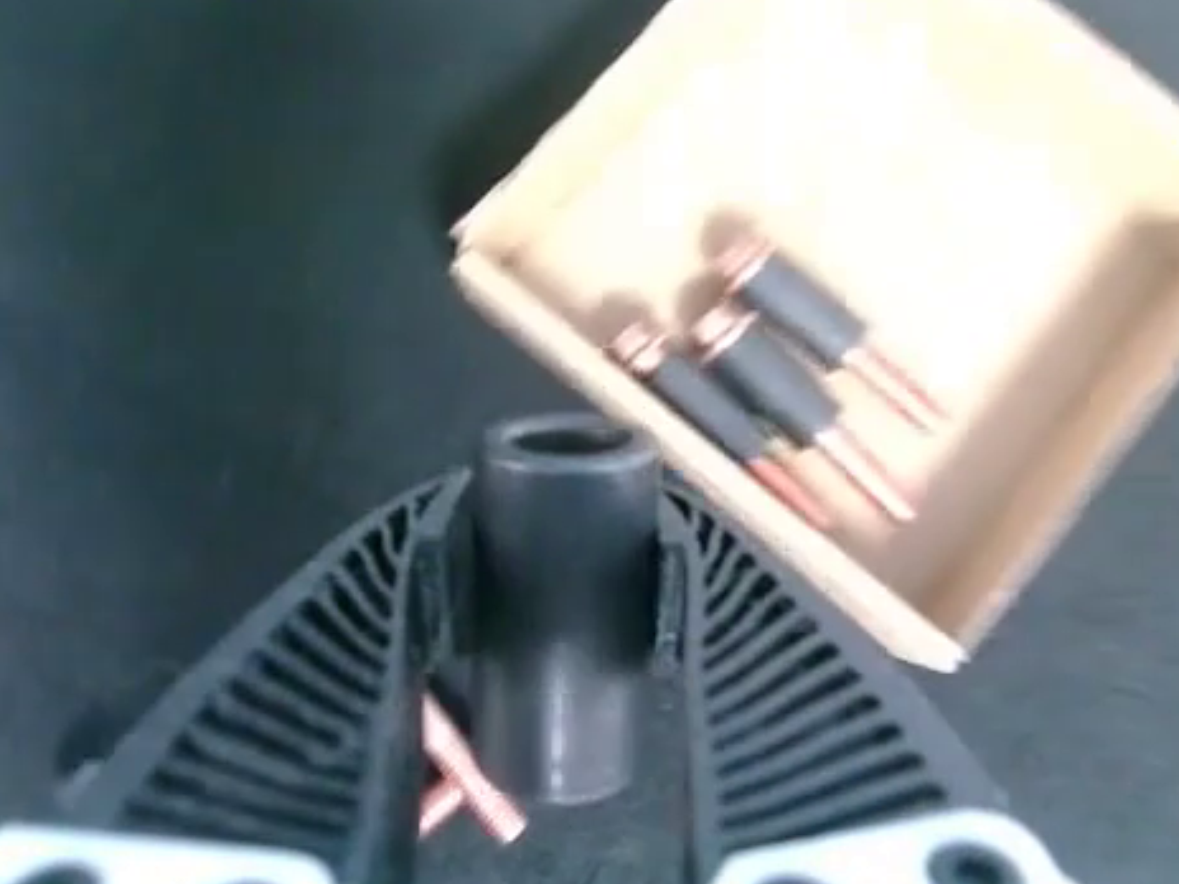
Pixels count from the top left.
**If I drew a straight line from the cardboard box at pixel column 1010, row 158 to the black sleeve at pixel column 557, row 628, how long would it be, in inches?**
10.6 in.

